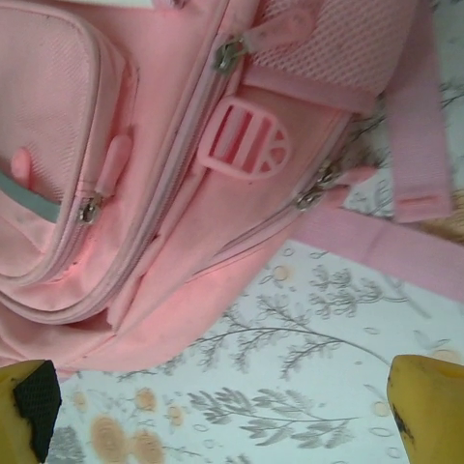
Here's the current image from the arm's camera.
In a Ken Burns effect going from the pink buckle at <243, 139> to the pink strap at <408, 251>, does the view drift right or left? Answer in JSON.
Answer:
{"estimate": "right"}
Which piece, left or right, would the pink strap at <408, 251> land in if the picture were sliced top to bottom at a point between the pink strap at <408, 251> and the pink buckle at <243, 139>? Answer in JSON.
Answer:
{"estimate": "right"}
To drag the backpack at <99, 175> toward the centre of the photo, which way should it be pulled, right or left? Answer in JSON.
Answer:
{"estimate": "right"}
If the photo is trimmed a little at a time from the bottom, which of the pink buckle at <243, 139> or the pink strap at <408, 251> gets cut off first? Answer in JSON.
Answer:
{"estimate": "the pink strap"}
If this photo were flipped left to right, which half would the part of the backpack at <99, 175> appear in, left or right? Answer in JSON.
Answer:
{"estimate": "right"}
